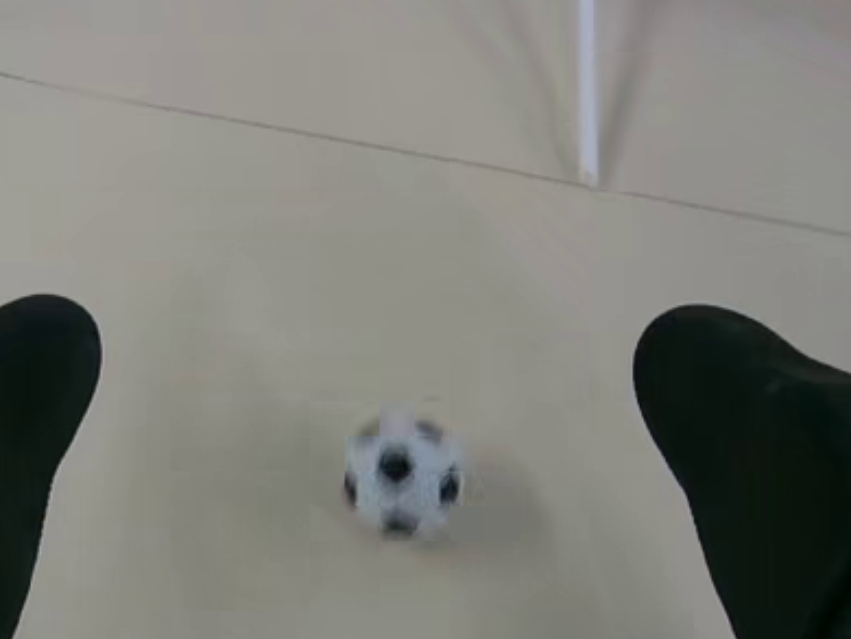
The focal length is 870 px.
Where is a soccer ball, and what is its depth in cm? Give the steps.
Pixel: (404, 476)
Endpoints: (348, 448), (455, 502)
Size in pixels = √((455 − 348)² + (502 − 448)²) = 120 px
Physical size ≈ 2.4 cm
Distance from the camera = focal length × physical size / size in pixels = 870 × 2.4 / 120 = 17.4 cm
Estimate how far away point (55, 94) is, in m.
0.304
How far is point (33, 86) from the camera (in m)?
0.309
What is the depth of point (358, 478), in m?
0.172
